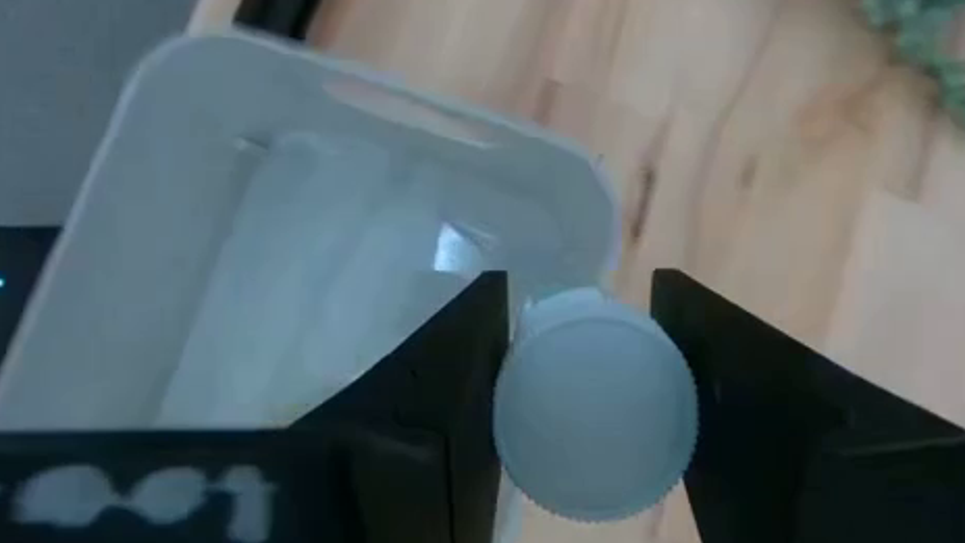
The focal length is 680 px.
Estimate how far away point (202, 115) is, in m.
0.21
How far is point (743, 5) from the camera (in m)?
0.27
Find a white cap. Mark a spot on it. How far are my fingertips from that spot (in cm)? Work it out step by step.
Where the fingertips would meet: at (589, 303), depth ≈ 11.0 cm
White cap: at (597, 408), depth ≈ 7.9 cm
Ahead = object depth - fingertip depth = 7.9 - 11.0 = -3.1 cm
Right of the fingertips ≈ -0.2 cm
Down from the fingertips ≈ 0.7 cm
Total distance = √(ahead² + right² + down²) = √((-3.1)² + (-0.2)² + 0.7²) = 3.2 cm
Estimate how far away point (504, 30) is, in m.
0.27
